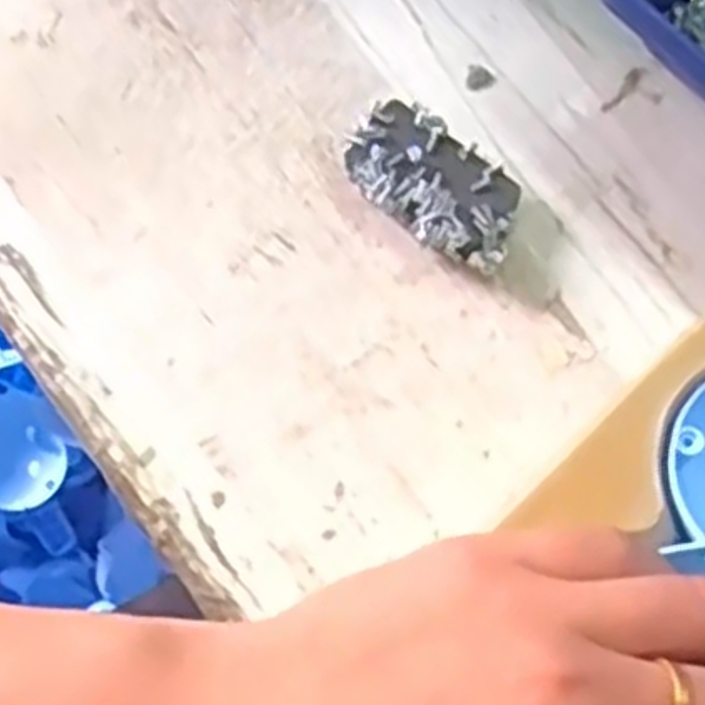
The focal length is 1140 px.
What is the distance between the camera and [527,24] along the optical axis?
1.219ft

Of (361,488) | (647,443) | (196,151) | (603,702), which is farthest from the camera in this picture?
(196,151)

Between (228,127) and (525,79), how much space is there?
0.095 m

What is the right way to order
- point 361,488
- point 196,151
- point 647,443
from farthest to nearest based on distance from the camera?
point 196,151
point 361,488
point 647,443

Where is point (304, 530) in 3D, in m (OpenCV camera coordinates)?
(-0.014, 0.051, 0.323)

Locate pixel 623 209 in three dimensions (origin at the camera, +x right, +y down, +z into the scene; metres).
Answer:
(0.083, -0.044, 0.350)

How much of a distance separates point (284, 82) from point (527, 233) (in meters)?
0.092

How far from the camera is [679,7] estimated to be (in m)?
0.340

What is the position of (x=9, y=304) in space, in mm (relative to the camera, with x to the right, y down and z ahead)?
(-102, -14, 349)

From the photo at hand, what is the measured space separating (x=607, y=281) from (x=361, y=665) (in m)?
0.163

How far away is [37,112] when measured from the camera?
36.6cm

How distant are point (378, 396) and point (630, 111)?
0.402ft

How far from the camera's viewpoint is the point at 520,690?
8.40 inches

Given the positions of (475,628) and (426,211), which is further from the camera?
(426,211)

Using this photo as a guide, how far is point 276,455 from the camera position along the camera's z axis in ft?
1.087

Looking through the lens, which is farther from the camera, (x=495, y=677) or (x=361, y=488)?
(x=361, y=488)

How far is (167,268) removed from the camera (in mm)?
351

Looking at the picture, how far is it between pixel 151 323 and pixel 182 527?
0.206 feet

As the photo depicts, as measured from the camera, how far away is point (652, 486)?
27.1 centimetres

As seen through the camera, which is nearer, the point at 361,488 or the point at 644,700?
the point at 644,700

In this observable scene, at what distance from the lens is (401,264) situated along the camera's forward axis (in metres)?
0.347

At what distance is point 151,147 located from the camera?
36.4 cm
